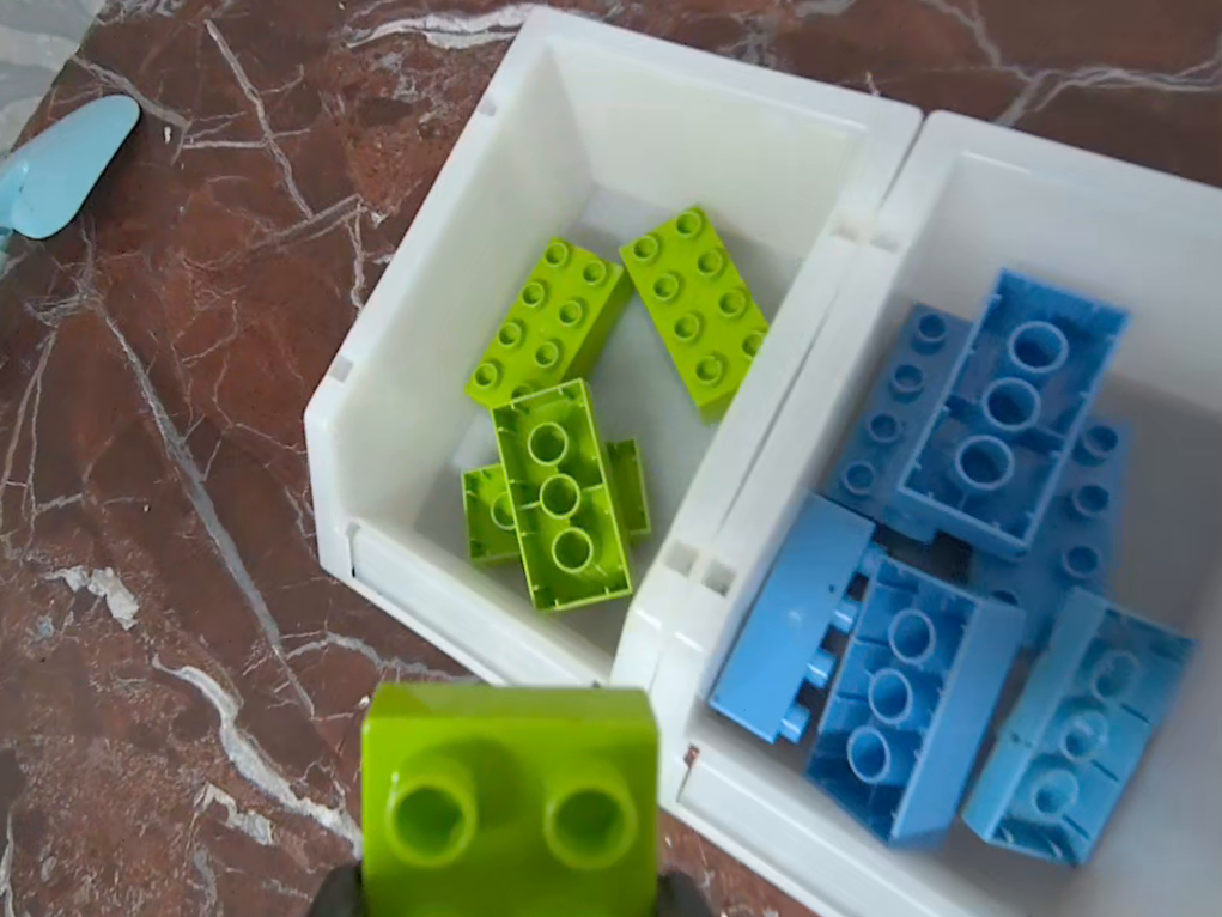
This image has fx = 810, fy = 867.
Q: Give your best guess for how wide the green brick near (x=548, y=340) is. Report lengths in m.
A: About 0.04 metres.
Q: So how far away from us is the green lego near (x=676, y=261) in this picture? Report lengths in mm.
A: About 279 millimetres.
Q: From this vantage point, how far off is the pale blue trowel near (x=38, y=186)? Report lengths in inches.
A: About 15 inches.
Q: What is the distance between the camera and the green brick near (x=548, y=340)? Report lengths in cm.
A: About 28 centimetres.
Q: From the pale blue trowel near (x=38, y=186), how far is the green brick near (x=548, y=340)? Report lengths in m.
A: About 0.27 metres.
